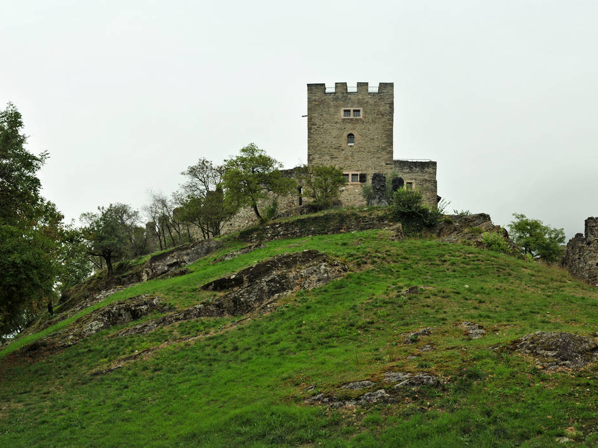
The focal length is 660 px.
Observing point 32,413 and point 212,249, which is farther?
point 212,249

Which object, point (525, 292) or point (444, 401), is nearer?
point (444, 401)

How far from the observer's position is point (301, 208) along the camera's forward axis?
50996mm

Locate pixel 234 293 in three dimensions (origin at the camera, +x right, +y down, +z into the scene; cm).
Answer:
(-282, 306, 2888)

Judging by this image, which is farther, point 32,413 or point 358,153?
point 358,153

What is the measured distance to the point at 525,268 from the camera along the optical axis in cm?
3044

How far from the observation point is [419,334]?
67.0ft

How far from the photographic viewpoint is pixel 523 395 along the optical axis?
14537mm

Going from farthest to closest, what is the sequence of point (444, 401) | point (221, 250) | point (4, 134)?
point (221, 250) → point (4, 134) → point (444, 401)

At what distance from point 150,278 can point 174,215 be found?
61.6 ft

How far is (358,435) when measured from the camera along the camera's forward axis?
13822 millimetres

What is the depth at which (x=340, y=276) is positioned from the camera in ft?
98.0

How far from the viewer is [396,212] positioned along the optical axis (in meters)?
41.4

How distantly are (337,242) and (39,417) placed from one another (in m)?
20.7

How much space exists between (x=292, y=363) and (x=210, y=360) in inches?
138

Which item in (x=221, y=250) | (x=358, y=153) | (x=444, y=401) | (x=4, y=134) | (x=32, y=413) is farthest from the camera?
(x=358, y=153)

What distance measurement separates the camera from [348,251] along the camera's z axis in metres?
33.4

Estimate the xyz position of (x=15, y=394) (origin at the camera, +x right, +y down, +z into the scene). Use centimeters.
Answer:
(-955, 576, 2198)

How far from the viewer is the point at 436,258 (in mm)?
32157

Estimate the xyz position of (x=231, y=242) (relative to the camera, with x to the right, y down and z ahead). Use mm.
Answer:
(-4576, 1235, 44293)

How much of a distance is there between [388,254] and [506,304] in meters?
9.85

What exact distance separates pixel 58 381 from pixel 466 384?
14495 mm

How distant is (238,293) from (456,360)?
13.6 metres
